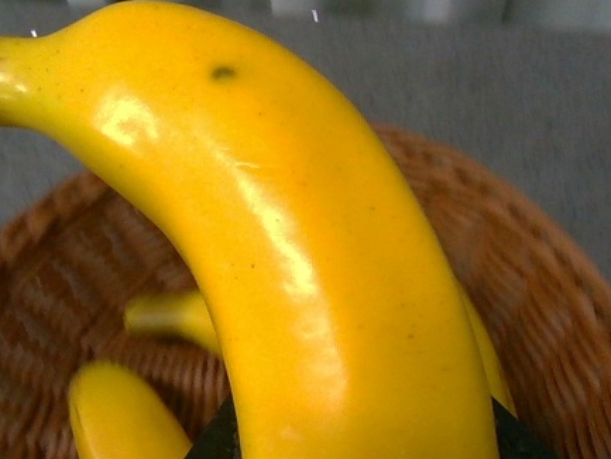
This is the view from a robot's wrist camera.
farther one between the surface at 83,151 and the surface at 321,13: the surface at 321,13
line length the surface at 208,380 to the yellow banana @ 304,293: 177 mm
